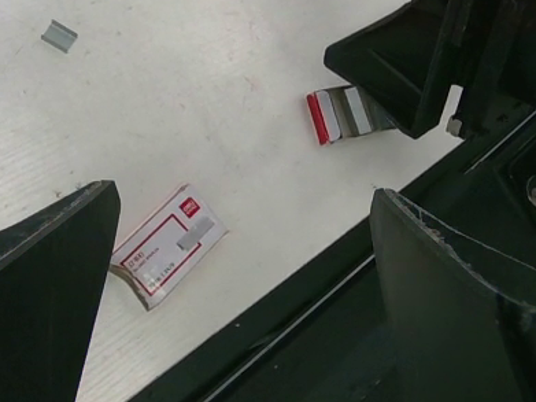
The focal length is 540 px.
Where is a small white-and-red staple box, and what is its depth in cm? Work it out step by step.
Location: (167, 246)
Edge pixels: (130, 283), (207, 209)
Apparent span = sqrt((207 - 130)^2 + (283 - 209)^2) = 107 px
Actual span: about 6.2 cm
Depth = focal length * actual span / apparent span = 540 * 6.2 / 107 = 31.3 cm
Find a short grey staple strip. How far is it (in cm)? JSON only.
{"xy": [59, 36], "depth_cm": 32.9}
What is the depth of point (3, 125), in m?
0.31
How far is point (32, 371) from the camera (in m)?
0.10
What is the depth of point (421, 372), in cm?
10.2
